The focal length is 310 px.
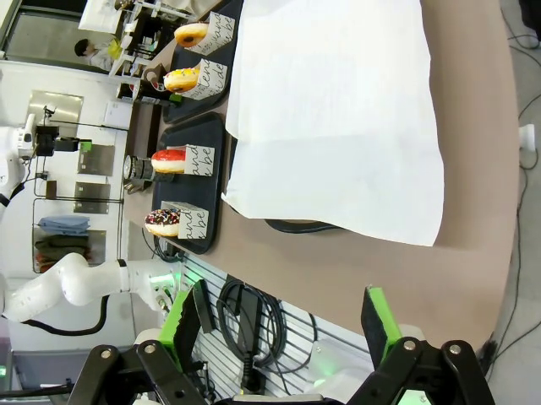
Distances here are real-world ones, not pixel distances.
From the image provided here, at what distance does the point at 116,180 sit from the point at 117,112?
3.031 ft

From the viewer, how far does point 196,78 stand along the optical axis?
1.646 feet

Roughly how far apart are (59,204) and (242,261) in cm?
397.5

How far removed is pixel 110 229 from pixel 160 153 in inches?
151.75

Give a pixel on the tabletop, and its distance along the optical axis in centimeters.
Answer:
[472,194], 22.1 centimeters

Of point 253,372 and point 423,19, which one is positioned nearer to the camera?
point 423,19

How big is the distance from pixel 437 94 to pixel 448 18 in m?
0.087

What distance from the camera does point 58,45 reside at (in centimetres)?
296.1

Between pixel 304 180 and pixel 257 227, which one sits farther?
pixel 257 227

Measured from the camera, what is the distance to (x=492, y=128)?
0.674 feet

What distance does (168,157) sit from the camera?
1.722 feet

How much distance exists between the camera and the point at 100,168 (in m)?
3.631

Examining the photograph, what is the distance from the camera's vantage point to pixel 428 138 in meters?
0.230

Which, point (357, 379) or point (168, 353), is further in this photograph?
point (357, 379)

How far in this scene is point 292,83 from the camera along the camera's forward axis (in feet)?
1.153

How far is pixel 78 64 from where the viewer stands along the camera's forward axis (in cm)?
319.7

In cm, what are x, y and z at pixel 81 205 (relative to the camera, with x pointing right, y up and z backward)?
(-251.9, 4.1, -353.4)

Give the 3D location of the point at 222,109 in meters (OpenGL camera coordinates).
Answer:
(-0.088, 0.181, -0.533)
